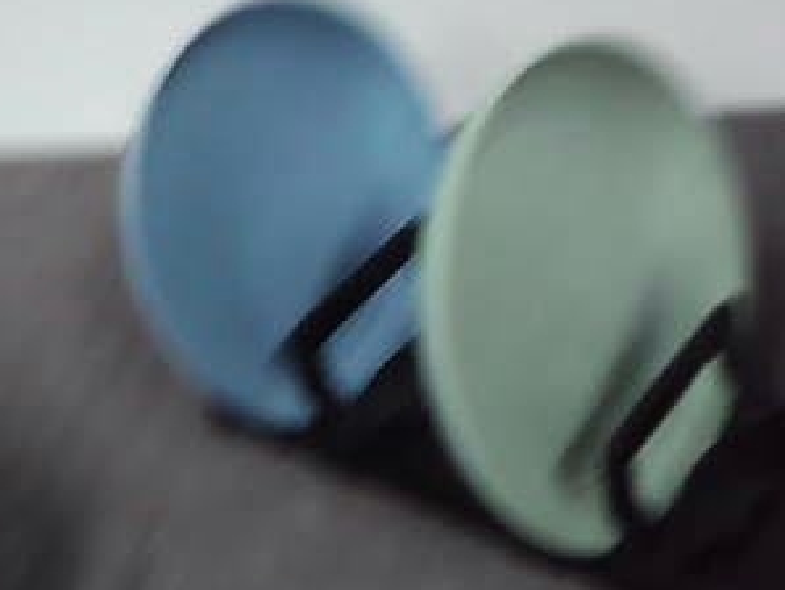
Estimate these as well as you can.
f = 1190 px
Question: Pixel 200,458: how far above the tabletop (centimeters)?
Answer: Around 0.0 cm

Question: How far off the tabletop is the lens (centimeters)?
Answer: Around 40.0 cm

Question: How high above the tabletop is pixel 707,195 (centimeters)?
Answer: Around 9.7 cm

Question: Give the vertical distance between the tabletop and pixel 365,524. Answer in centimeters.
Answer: Around 0.0 cm

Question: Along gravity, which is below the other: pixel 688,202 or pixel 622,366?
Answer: Pixel 622,366

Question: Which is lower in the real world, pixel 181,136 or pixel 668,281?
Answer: Pixel 668,281

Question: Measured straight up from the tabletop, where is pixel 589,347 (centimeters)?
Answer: Around 7.0 cm

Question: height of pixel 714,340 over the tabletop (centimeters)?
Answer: Around 6.9 cm

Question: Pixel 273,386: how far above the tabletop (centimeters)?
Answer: Around 4.4 cm

